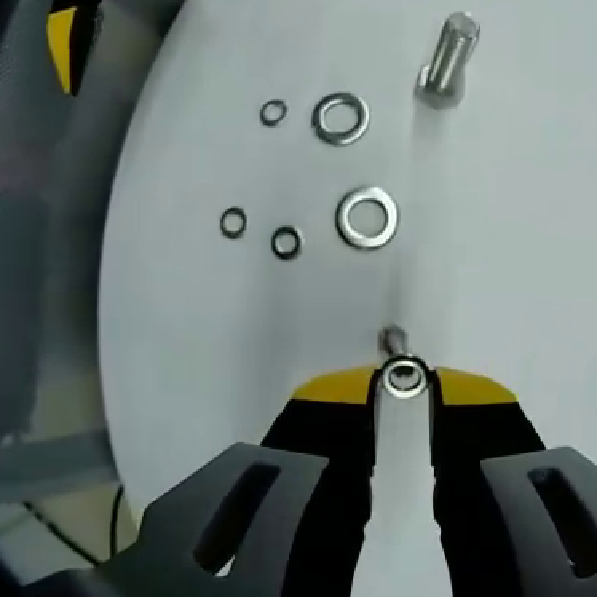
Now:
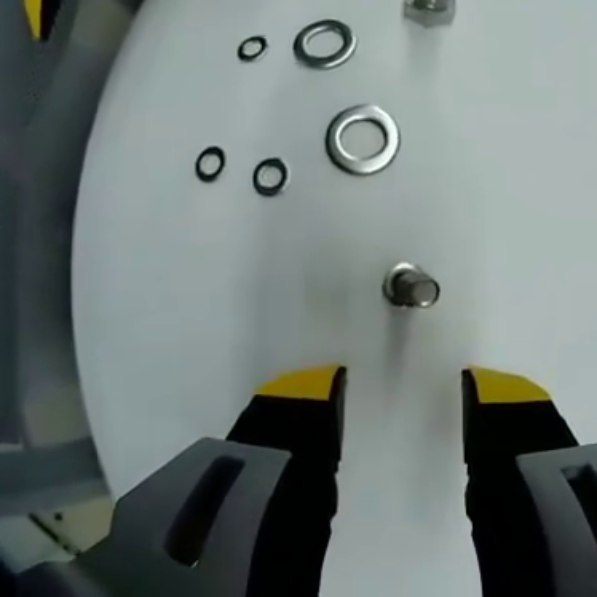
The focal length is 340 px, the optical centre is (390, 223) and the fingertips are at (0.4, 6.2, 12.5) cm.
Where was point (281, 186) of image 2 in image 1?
[295, 253]
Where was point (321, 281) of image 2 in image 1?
[324, 335]
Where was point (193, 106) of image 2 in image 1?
[217, 163]
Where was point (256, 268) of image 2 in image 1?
[270, 318]
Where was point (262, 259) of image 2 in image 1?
[276, 311]
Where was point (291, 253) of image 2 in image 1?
[301, 309]
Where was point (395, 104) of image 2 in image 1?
[399, 184]
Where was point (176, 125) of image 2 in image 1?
[200, 179]
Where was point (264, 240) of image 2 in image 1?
[277, 297]
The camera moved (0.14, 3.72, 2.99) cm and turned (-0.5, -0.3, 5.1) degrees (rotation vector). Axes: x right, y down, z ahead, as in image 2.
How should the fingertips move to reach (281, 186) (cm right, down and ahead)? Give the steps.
Same point in image 1: (295, 253)
Lens distortion: small
With the camera's turn undone = (295, 253) rotated by (0.5, 0.3, -5.1) degrees = (300, 258)
Disparity in y = 258 - 186 = 72 px
Pixels from centre = 258 - 223 = 35 px
Depth = (focal length × move down - pixels from centre × move ahead) / disparity = (340 × 3.72 - 35 × 2.99) / 72 = (1264.8 - 104.65) / 72 = 1160.15 / 72 = 16.1 cm
Right of the camera ≈ -5.4 cm
Down from the camera ≈ -1.8 cm
Offset = (right, down, depth) - fingertips = (-5.4, -1.8, 16.1) - (0.4, 6.2, 12.5) = (-5.8, -8.0, 3.6) cm
Between the fingers? no
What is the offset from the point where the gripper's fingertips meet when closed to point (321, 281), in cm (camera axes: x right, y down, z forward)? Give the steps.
Same point in image 1: (324, 335)
Lens distortion: too large to triangulate
Depth by eye ≈ 15.1 cm
Right of the camera ≈ -3.2 cm
Down from the camera ≈ 2.7 cm
Offset = (right, down, depth) - fingertips = (-3.2, 2.7, 15.1) - (0.4, 6.2, 12.5) = (-3.6, -3.5, 2.6) cm
Between the fingers? no
